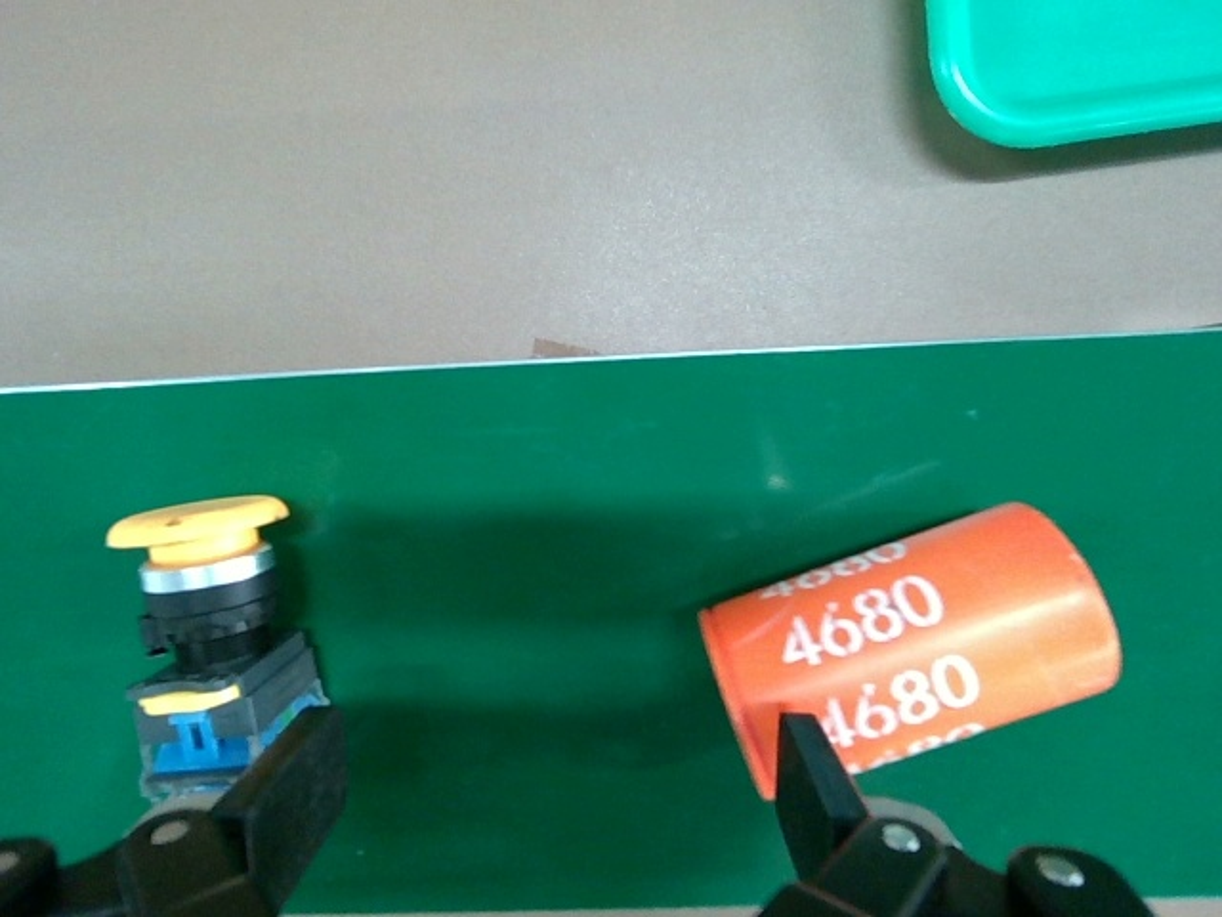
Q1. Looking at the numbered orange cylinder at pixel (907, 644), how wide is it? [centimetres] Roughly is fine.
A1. About 5 cm.

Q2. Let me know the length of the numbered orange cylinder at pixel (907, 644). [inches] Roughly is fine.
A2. About 3 in.

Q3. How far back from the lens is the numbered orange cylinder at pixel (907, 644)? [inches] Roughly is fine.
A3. About 6 in.

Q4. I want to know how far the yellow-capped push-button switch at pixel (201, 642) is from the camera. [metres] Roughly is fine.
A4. About 0.17 m.

